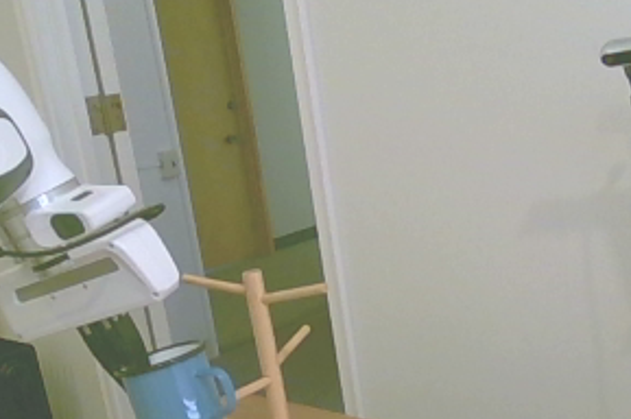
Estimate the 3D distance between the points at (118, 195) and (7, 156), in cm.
10.0
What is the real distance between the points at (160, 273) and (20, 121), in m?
0.174
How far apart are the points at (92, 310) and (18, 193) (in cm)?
12.5
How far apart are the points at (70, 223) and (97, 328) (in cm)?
12.3
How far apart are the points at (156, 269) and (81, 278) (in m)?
0.078
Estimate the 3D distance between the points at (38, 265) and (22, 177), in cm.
9.9
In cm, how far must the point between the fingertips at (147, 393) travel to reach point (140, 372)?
2.9
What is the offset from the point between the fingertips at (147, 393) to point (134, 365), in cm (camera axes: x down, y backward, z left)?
-3.0, 2.5, 0.6
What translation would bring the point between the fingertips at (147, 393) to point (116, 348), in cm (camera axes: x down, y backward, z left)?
-4.7, 3.2, 2.0
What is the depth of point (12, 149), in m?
0.693
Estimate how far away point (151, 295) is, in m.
0.757
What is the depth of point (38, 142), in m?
0.748
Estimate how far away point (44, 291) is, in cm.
80.4
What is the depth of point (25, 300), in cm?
81.9
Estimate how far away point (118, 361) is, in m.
0.821
